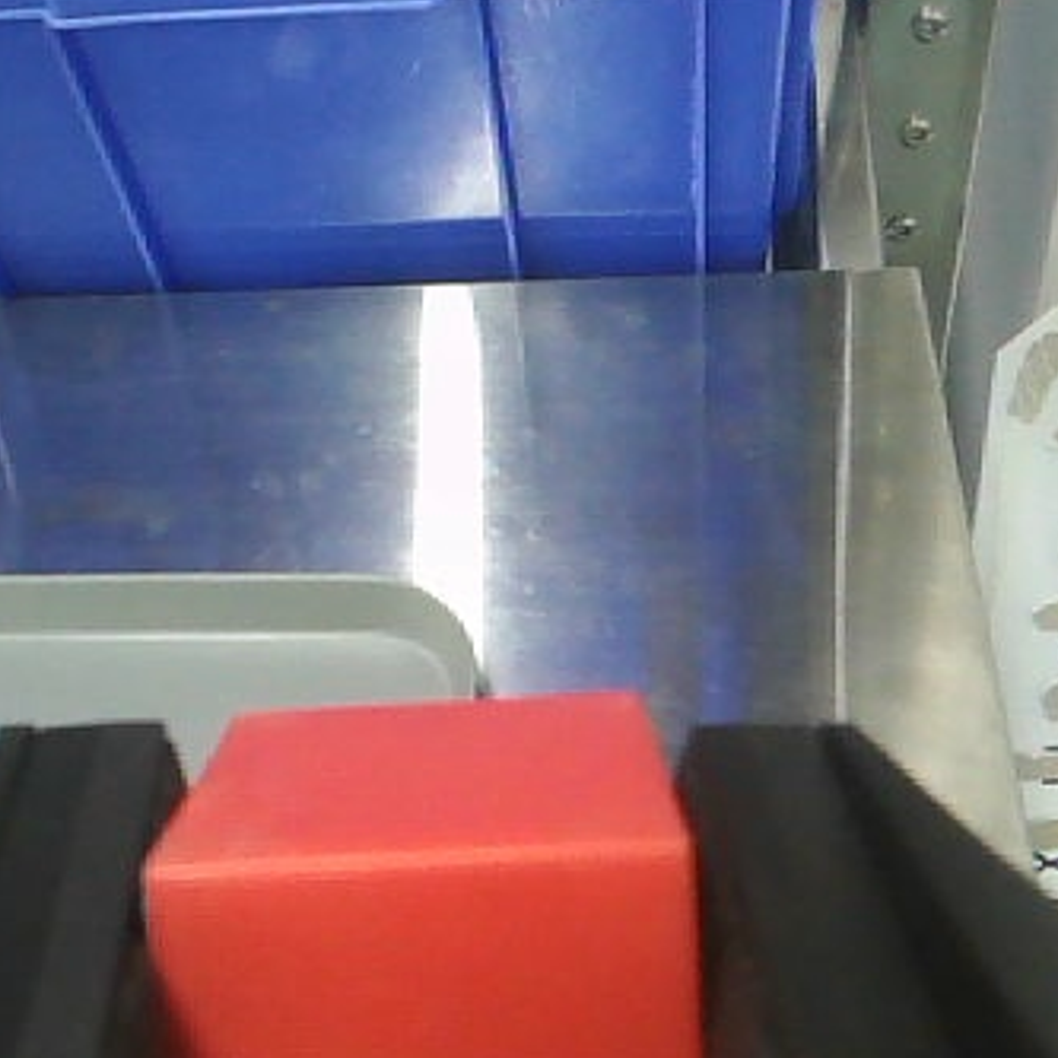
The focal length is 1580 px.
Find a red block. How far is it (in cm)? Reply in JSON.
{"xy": [427, 910], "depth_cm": 9.9}
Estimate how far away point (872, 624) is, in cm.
43.8
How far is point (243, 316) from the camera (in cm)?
57.1
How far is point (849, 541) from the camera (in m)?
0.459
